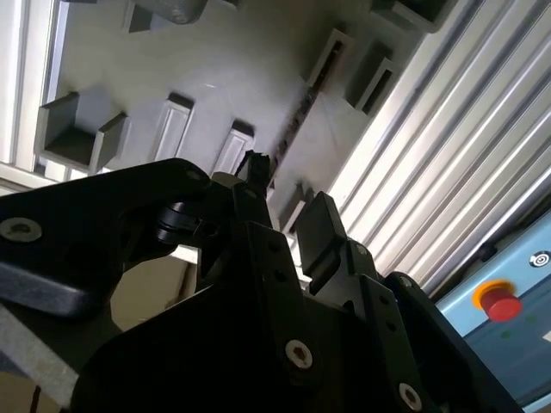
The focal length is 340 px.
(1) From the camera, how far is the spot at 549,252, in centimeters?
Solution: 28.4 centimeters from the camera.
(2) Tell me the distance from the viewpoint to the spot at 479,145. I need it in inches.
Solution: It's roughly 10.6 inches from the lens.
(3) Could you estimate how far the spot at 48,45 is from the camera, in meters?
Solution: 0.221 meters from the camera.
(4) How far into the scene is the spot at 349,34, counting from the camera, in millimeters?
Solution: The spot at 349,34 sits about 219 millimeters away.
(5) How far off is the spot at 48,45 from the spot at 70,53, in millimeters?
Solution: Roughly 17 millimeters in a straight line.
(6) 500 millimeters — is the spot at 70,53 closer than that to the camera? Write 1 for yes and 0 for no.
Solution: 1
